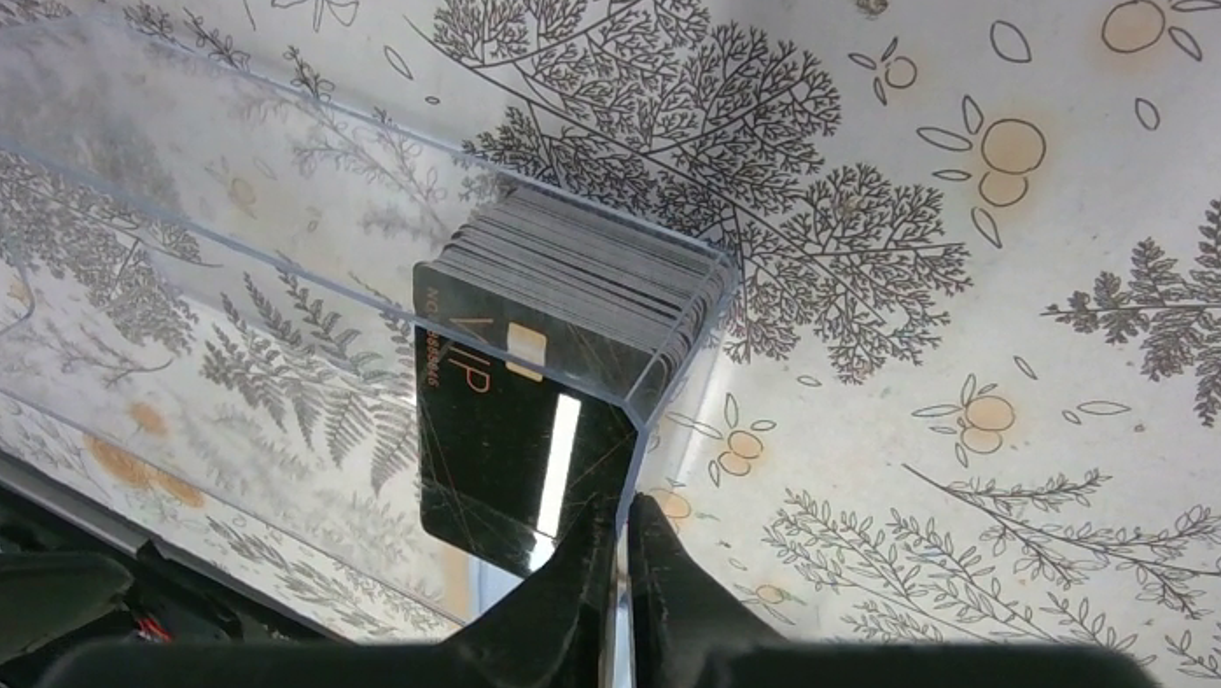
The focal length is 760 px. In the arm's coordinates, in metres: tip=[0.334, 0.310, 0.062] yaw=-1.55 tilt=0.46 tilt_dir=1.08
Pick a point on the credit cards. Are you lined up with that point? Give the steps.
Credit cards: at (490, 422)
Spot straight below the gripper: (713, 357)
Offset right in the image ≈ -0.035 m
Offset up in the image ≈ 0.004 m
Image right, in the arm's axes = (cos(yaw), sin(yaw)) = (cos(-1.55), sin(-1.55)) = (0.021, -1.000)
Image up, in the arm's axes = (-sin(yaw), cos(yaw)) = (1.000, 0.021)
Move = offset right × image right + offset up × image up = -0.035 × (0.021, -1.000) + 0.004 × (1.000, 0.021) = (0.003, 0.035) m
New position = tip + move = (0.334, 0.310) + (0.003, 0.035) = (0.337, 0.345) m
Length of the move = √(0.003² + 0.035²) = 0.035 m
Lined up (within 0.02 m)? 0.035 ≥ 0.02, so no
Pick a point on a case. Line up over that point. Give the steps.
Case: at (228, 247)
Spot straight below the gripper: (713, 357)
Offset right in the image ≈ -0.161 m
Offset up in the image ≈ 0.002 m
Image right, in the arm's axes = (cos(yaw), sin(yaw)) = (cos(-1.55), sin(-1.55)) = (0.021, -1.000)
Image up, in the arm's axes = (-sin(yaw), cos(yaw)) = (1.000, 0.021)
Move = offset right × image right + offset up × image up = -0.161 × (0.021, -1.000) + 0.002 × (1.000, 0.021) = (-0.001, 0.161) m
New position = tip + move = (0.334, 0.310) + (-0.001, 0.161) = (0.333, 0.471) m
Length of the move = √((-0.001)² + 0.161²) = 0.161 m
Lined up before moving (within 0.02 m)? 0.161 ≥ 0.02, so no
